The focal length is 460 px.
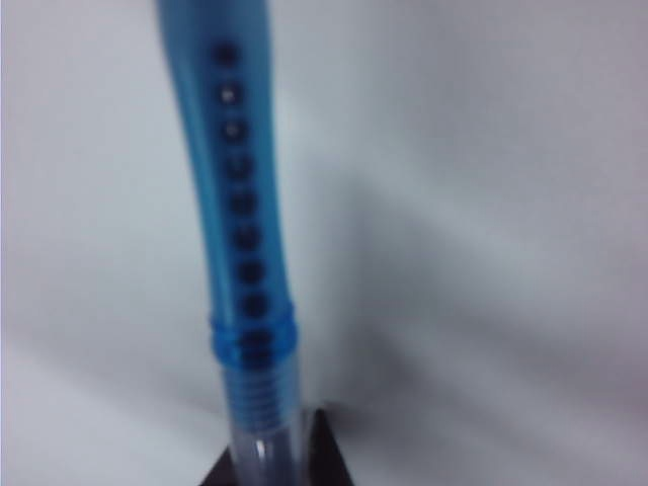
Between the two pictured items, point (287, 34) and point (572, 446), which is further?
point (572, 446)

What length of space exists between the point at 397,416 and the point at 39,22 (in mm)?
104

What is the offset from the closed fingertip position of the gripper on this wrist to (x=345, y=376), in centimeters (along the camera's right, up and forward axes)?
(1.2, 0.7, 0.7)

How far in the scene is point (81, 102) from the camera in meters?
0.084

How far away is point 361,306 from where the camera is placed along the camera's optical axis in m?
0.093

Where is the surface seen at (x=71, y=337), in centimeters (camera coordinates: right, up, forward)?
(-6.3, -2.4, 11.3)

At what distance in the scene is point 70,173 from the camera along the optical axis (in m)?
0.091

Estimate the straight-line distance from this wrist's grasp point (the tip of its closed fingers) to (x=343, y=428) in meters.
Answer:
0.021

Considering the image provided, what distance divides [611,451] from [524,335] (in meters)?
0.036

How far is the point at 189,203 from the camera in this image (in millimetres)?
89

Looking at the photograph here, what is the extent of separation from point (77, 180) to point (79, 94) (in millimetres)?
17

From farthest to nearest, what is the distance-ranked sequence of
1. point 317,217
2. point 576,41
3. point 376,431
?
point 376,431, point 317,217, point 576,41

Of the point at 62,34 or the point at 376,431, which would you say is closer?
the point at 62,34

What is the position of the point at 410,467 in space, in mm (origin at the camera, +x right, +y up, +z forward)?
(20, -55, 112)

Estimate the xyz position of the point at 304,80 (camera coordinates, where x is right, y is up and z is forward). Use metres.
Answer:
(-0.004, 0.026, 0.075)

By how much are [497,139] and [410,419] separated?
65mm

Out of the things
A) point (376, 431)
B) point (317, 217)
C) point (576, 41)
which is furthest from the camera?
point (376, 431)

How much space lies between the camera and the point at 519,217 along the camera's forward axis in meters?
0.078

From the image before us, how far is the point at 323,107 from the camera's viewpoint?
0.249 feet

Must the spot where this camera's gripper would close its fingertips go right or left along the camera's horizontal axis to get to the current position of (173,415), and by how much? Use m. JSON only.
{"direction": "left", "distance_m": 0.031}

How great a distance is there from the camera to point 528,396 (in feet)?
0.313

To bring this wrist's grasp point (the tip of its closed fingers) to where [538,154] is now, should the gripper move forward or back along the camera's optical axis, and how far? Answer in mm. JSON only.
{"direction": "back", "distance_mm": 23}

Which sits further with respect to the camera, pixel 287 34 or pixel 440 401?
pixel 440 401

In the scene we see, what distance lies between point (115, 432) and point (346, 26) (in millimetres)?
119

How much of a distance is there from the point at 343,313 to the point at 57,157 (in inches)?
2.53

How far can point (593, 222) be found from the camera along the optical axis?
0.077 m

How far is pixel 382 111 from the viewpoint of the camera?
0.075m
